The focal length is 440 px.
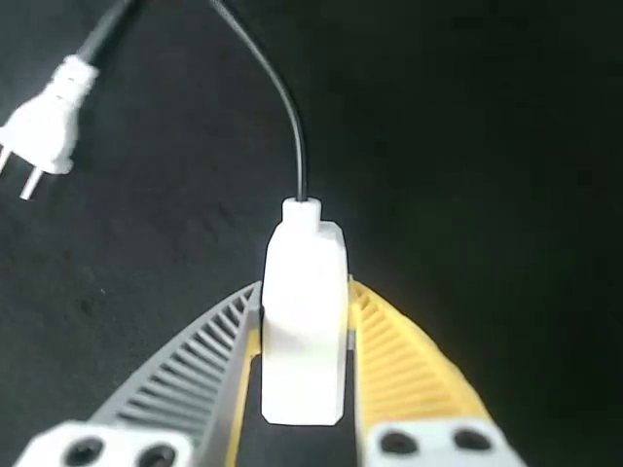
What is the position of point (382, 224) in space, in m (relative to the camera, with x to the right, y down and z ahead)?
(0.030, -0.001, 0.165)

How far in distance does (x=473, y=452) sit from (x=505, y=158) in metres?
0.113

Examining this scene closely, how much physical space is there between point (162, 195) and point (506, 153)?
0.126 metres

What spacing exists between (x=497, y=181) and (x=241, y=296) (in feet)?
0.332

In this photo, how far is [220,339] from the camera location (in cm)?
10.3

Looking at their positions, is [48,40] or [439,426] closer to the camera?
[439,426]

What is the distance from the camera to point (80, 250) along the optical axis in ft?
0.575

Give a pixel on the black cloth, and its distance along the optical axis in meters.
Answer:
(505,145), 0.156 meters

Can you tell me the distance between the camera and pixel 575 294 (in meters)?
0.167

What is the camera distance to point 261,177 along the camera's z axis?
164mm

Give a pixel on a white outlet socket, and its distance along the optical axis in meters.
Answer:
(303,336), 0.119 meters

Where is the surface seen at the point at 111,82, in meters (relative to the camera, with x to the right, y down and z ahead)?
(-0.068, -0.052, 0.159)

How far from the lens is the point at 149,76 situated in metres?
0.158

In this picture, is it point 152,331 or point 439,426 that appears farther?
point 152,331

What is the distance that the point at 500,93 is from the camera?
15.2 cm

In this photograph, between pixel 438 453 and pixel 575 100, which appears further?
pixel 575 100

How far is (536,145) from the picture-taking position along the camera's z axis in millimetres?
155

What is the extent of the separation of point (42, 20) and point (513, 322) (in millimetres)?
205

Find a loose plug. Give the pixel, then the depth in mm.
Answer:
(44, 123), 155 mm

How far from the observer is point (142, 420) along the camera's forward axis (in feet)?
0.263
